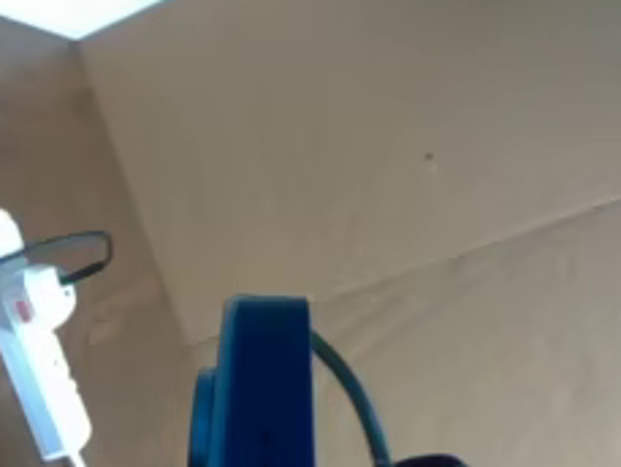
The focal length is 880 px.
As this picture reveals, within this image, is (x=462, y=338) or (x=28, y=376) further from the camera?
(x=462, y=338)

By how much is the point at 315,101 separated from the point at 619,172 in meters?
0.35

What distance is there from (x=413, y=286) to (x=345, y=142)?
186 millimetres

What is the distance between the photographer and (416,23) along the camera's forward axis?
1015 millimetres

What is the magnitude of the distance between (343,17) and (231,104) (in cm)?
16.4

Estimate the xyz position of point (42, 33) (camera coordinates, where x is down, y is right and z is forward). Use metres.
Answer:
(-0.229, -0.311, 1.004)

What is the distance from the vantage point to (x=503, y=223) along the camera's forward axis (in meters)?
1.02

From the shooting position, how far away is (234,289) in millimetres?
1082

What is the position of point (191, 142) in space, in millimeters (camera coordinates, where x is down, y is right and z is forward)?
(-110, -147, 1072)

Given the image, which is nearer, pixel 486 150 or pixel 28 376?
pixel 28 376

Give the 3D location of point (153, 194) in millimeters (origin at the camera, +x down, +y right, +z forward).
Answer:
(-48, -197, 1086)

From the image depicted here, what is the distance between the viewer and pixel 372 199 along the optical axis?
3.423 ft

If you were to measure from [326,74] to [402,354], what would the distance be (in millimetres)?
340

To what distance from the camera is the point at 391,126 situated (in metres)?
1.03

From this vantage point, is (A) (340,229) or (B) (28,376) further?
(A) (340,229)

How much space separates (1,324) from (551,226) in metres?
0.62

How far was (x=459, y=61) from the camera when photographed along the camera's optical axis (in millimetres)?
1011

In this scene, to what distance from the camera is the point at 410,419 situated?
1060mm

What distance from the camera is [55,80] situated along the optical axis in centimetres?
99.1

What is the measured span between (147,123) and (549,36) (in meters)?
0.47

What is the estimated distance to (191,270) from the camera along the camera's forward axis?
3.570ft
